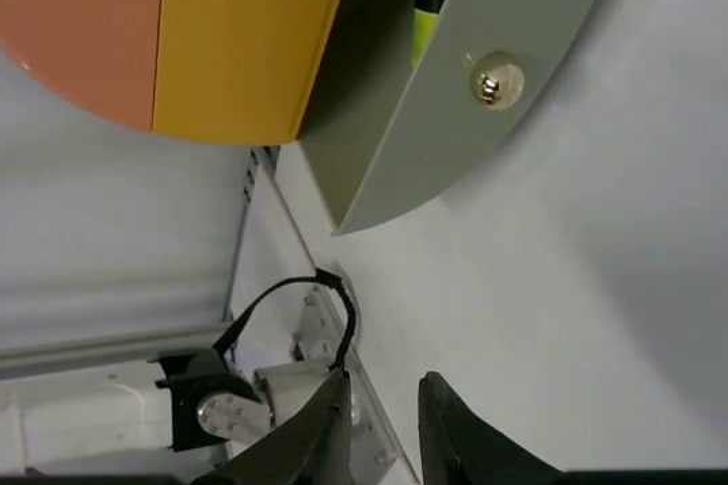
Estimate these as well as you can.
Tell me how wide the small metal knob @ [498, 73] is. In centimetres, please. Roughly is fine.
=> 2cm
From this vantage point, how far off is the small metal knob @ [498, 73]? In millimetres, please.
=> 220mm
